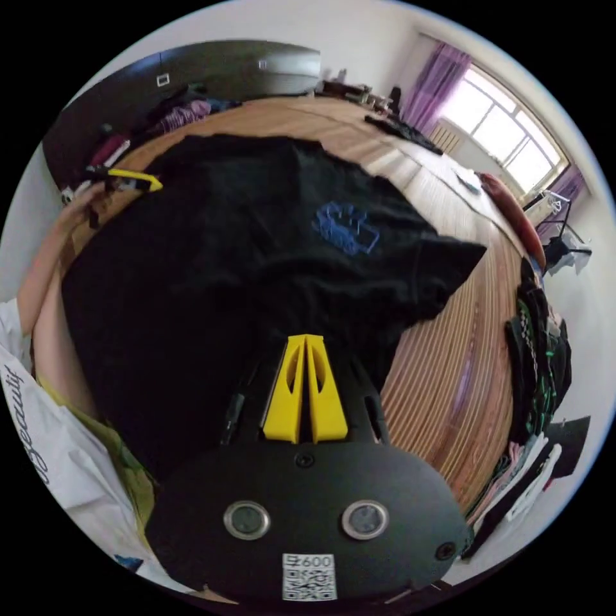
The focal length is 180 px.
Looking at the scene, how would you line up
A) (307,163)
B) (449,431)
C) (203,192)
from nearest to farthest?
1. (449,431)
2. (203,192)
3. (307,163)

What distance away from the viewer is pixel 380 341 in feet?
0.870

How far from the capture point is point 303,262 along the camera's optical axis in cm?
29.0

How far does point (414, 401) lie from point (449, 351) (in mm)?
129

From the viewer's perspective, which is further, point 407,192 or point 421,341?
point 407,192

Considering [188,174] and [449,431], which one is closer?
[449,431]

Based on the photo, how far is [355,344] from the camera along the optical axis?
0.261 m

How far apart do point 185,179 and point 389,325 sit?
0.567m

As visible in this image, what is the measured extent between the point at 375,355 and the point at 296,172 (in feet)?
1.430

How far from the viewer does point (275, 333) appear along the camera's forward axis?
0.813 feet

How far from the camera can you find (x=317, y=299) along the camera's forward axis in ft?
0.884

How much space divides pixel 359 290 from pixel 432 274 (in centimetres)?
19.2

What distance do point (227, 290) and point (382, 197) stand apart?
440 mm

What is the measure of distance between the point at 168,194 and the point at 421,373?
65.0 centimetres

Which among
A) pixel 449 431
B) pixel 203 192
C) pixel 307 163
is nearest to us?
pixel 449 431

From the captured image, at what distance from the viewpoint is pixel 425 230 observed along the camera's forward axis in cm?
38.1

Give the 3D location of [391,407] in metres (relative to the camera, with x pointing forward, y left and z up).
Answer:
(0.242, -0.128, -0.141)

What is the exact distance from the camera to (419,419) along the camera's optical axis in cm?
24.0

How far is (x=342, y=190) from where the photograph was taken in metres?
0.374

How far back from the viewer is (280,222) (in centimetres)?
30.5

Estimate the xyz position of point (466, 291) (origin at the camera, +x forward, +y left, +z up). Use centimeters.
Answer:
(34.6, -38.9, 5.9)

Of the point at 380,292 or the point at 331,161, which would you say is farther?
the point at 331,161

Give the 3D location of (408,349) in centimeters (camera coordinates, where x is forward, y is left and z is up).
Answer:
(27.8, -16.9, -5.7)
